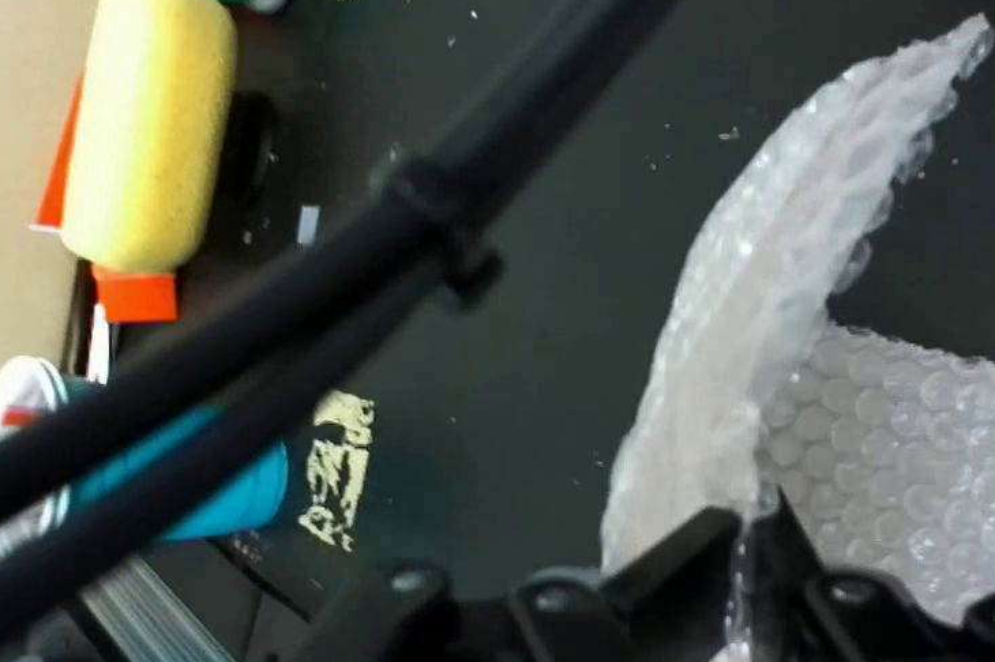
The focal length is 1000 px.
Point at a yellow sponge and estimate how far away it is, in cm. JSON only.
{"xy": [160, 64], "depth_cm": 50.1}
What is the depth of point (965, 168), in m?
0.291
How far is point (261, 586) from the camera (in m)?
0.544
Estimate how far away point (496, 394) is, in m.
0.422
